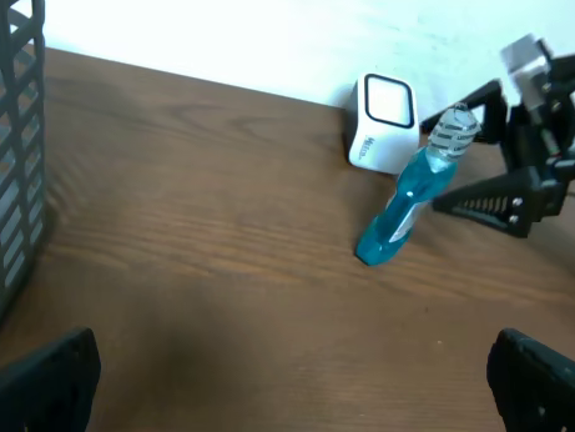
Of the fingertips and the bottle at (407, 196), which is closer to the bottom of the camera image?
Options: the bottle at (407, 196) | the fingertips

the fingertips

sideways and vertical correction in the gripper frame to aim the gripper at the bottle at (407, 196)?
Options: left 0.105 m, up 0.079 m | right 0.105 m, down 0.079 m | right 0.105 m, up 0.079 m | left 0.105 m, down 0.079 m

right 0.105 m, down 0.079 m

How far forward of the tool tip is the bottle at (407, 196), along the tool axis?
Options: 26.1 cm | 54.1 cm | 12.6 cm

26.1 cm

